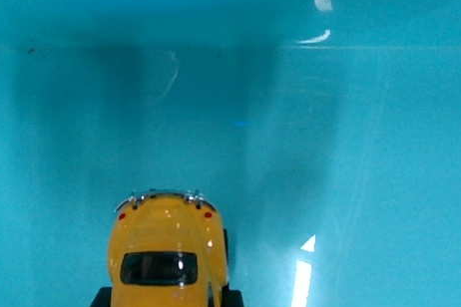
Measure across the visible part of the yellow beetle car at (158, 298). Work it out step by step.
Real span ≈ 4.0 cm
Opposite edges: (112, 299), (222, 298)
Span in pixels = sqrt((222 - 112)^2 + (299 - 298)^2) = 110 px
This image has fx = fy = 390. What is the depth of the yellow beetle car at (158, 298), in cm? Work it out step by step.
Depth = focal length * real span / span in pixels = 390 * 4.0 / 110 = 14.2 cm
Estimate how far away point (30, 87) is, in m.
0.176
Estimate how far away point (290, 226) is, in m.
0.170
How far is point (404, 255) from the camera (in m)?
0.165
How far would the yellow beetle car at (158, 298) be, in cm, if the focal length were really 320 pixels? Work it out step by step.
Depth = focal length * real span / span in pixels = 320 * 4.0 / 110 = 11.6 cm
